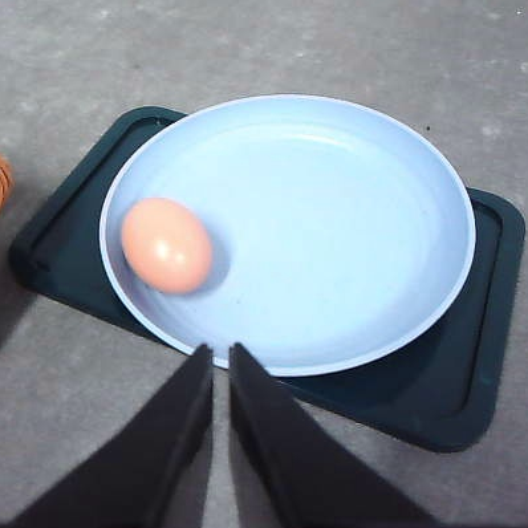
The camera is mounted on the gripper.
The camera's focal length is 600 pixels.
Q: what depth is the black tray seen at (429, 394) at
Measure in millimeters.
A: ~282 mm.
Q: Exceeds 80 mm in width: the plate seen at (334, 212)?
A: Yes.
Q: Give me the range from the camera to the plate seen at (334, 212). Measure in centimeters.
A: ~34.9 cm.
